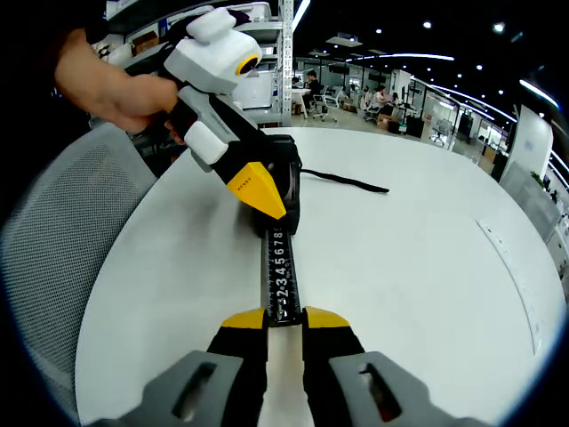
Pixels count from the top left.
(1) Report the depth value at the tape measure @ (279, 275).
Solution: 5.4 in
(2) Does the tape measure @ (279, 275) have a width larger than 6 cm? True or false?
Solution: false
